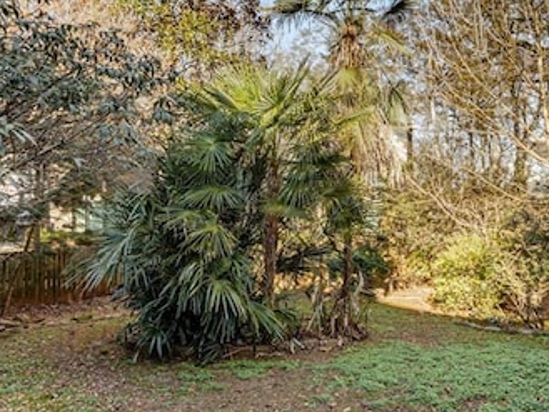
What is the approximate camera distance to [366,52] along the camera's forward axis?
8.52 metres

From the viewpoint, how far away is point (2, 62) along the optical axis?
355cm

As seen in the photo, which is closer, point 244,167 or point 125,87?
point 125,87

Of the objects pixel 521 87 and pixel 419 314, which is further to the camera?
pixel 521 87

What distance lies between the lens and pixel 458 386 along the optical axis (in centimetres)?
428

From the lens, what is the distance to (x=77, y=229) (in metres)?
11.6

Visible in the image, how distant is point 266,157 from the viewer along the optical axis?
19.1ft

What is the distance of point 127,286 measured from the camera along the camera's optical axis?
5695mm

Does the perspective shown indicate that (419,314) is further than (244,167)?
Yes

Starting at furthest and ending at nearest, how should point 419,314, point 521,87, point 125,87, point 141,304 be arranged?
point 521,87
point 419,314
point 141,304
point 125,87

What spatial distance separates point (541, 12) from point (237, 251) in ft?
26.0

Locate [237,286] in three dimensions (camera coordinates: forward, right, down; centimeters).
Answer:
(536, -34, 79)

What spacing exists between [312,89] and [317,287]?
7.58ft

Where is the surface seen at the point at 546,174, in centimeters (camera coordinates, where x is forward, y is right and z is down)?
(1072, 576, -67)

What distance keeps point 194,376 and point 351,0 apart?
19.4ft

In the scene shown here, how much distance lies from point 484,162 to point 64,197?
331 inches

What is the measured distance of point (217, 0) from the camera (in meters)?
12.4

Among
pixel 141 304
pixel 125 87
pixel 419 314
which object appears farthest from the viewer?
pixel 419 314

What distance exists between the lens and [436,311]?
340 inches

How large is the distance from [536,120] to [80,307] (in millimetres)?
9217

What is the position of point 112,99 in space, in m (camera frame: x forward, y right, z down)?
(4.24, -1.20, -0.81)

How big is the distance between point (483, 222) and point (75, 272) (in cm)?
628

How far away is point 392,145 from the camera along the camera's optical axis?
9188 millimetres
